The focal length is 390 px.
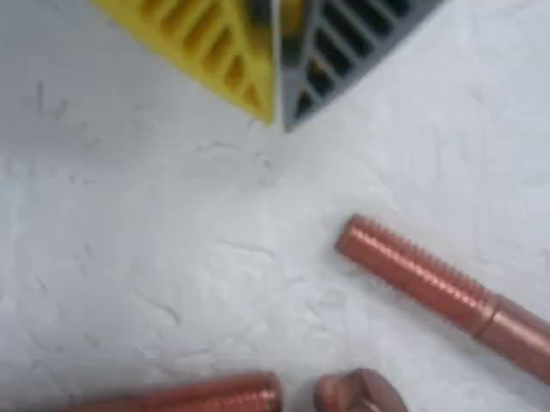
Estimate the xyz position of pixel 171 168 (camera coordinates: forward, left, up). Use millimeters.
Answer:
(155, 37, 13)

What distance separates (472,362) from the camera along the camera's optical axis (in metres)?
0.141

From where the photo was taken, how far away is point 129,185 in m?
0.154

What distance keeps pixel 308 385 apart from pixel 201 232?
2.70 inches

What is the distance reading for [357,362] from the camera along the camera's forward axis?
0.471 feet

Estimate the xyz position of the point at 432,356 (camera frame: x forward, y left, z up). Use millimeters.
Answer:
(142, -60, -56)

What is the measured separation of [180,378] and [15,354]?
63 millimetres

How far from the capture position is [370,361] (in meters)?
0.144

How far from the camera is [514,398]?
0.453 feet

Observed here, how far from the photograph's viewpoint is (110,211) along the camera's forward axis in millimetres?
153

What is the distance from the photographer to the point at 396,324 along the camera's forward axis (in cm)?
14.5

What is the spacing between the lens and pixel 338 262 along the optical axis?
15.0 centimetres

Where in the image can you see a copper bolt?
(438, 287)
